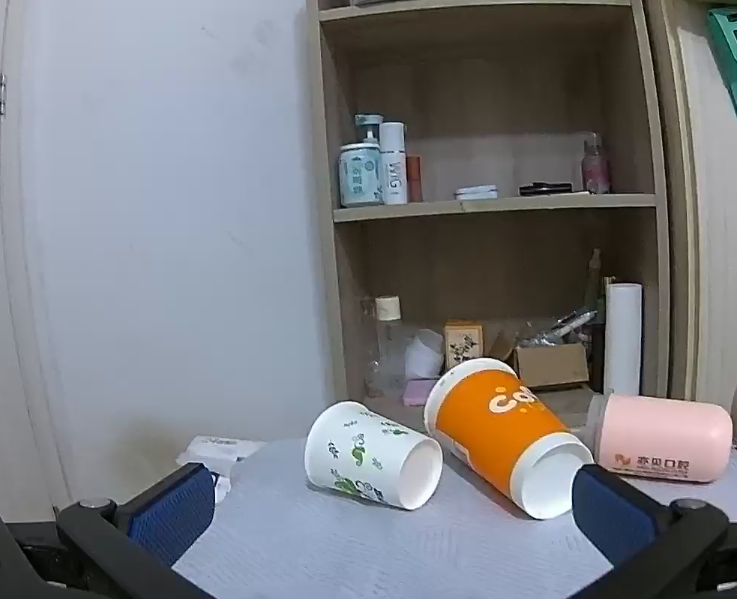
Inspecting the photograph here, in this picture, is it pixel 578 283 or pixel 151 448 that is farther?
pixel 151 448

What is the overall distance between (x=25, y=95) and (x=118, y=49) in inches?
11.49

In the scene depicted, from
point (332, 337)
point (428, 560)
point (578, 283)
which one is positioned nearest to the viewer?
point (428, 560)

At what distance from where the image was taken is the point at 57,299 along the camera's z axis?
125.3cm

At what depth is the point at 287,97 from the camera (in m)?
1.114

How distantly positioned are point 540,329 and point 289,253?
52.7 cm

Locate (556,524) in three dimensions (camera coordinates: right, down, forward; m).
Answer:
(0.125, 0.148, 0.337)

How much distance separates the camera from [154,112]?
1.161 meters

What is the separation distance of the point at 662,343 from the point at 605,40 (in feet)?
1.698

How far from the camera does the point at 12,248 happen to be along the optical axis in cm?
115.8

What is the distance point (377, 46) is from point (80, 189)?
788 millimetres

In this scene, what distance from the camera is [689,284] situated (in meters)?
0.664

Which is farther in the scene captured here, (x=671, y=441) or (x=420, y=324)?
(x=420, y=324)

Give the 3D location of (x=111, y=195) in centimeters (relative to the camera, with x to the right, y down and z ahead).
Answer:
(-60.0, -25.0, 120.0)

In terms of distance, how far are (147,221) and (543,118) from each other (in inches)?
34.16

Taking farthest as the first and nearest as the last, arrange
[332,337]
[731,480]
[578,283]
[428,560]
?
[578,283]
[332,337]
[731,480]
[428,560]

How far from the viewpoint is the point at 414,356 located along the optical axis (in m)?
0.972

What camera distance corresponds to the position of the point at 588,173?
0.956m

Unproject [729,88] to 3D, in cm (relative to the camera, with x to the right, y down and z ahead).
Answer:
(48.0, -29.6, 60.3)

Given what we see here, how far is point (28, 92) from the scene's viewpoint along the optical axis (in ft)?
3.868

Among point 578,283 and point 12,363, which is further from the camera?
point 12,363

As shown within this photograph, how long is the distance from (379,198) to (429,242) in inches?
10.12

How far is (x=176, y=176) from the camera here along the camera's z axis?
1172mm
